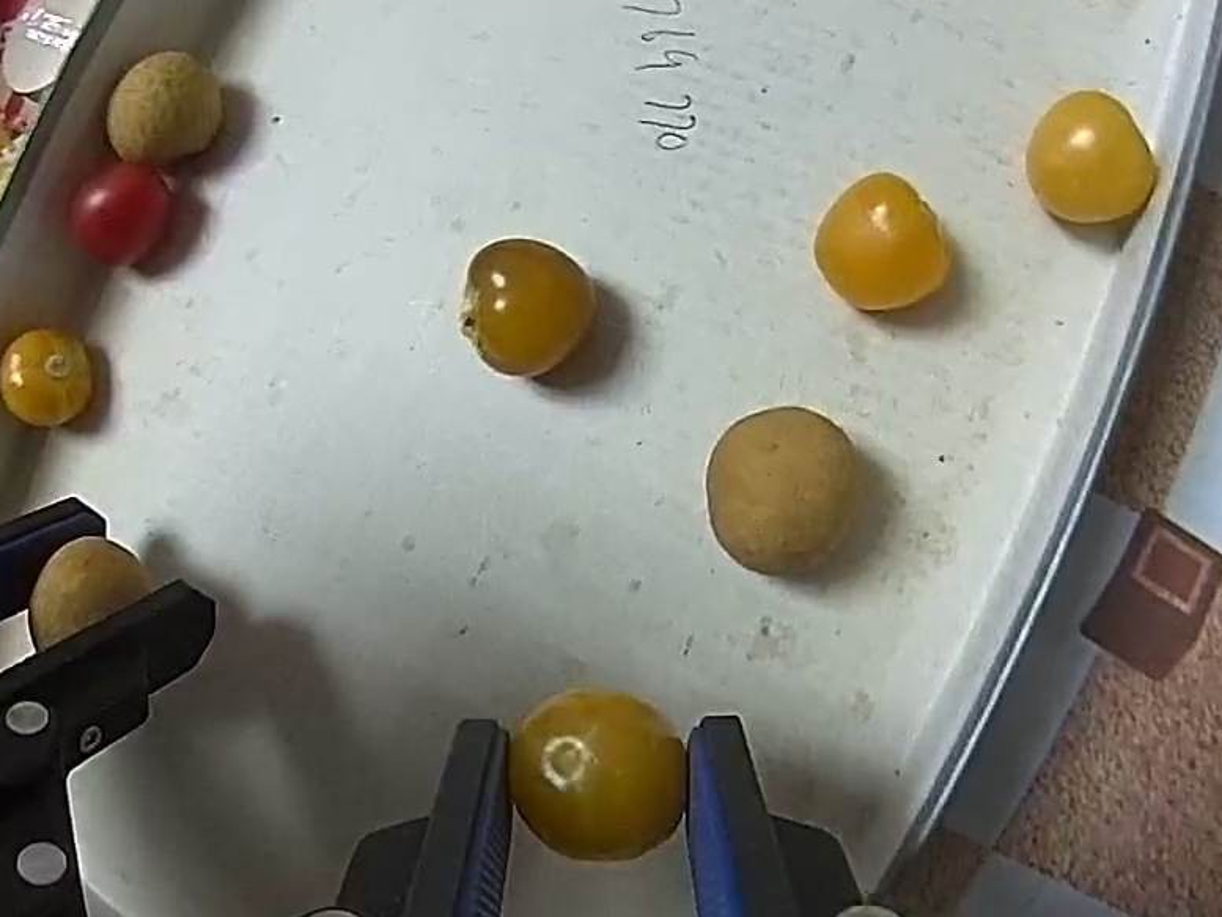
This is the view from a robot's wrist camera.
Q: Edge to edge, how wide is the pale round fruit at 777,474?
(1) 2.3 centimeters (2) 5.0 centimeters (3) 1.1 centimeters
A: (1) 2.3 centimeters
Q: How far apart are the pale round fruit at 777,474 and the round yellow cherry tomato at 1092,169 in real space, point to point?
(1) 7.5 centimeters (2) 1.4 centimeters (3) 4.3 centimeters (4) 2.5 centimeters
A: (1) 7.5 centimeters
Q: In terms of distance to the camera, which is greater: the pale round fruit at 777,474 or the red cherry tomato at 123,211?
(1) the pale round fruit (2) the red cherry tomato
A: (2) the red cherry tomato
